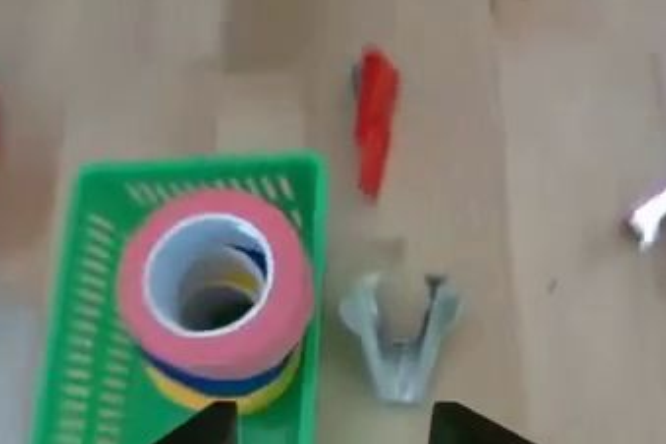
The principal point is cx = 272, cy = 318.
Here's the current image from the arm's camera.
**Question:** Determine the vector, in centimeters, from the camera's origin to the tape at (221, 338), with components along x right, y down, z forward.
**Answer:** [-1.6, 0.6, 20.1]

